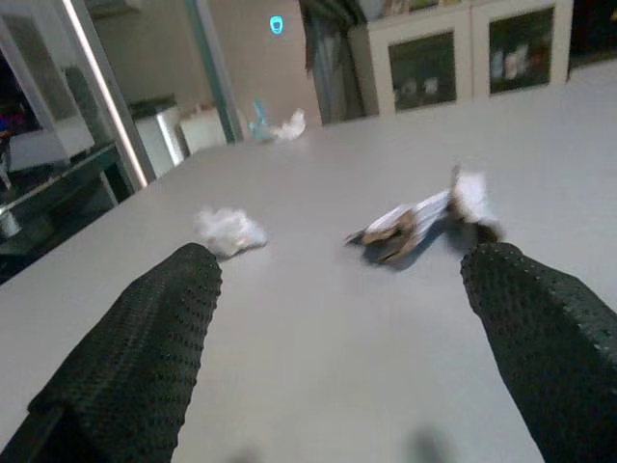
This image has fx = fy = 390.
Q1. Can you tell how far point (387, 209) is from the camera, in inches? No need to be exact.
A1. 15 inches

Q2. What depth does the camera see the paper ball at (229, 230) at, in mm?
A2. 366 millimeters

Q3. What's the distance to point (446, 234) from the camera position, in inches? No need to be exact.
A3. 13 inches

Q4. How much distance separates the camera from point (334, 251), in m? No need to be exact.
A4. 0.34 meters

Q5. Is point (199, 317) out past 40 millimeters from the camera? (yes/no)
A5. yes

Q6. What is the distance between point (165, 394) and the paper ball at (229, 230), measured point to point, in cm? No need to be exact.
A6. 30 centimeters

